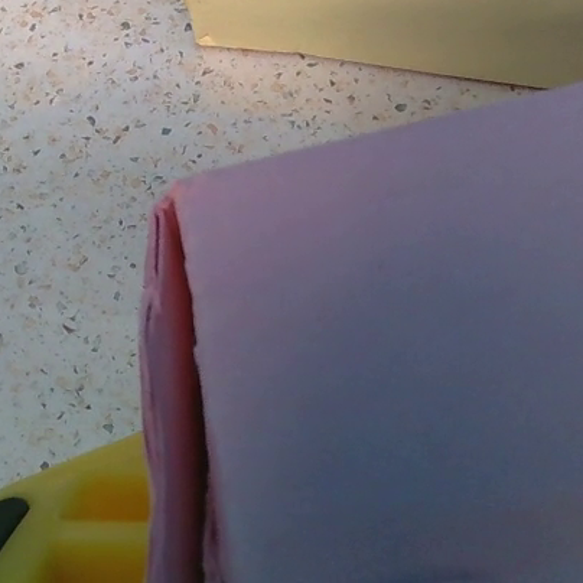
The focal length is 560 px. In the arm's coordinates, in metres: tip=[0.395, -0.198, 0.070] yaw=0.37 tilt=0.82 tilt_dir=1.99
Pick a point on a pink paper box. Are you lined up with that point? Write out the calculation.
Pink paper box: at (416, 338)
Where the gripper would land if it went straight down: (235, 442)
Error right in the picture: about 0.017 m
Error up in the picture: about 0.007 m
Picture right, in the arm's axes = (cos(yaw), sin(yaw)) = (cos(0.37), sin(0.37)) = (0.932, 0.362)
Picture up, in the arm's axes = (-sin(yaw), cos(yaw)) = (-0.362, 0.932)
Move = error right * picture right + error up * picture up = 0.017 * (0.932, 0.362) + 0.007 * (-0.362, 0.932) = (0.013, 0.013) m
New position = tip + move = (0.395, -0.198) + (0.013, 0.013) = (0.408, -0.185) m
Distance to move = sqrt(0.013^2 + 0.013^2) = 0.018 m
Lined up (within 0.02 m)? 0.018 < 0.02, so yes
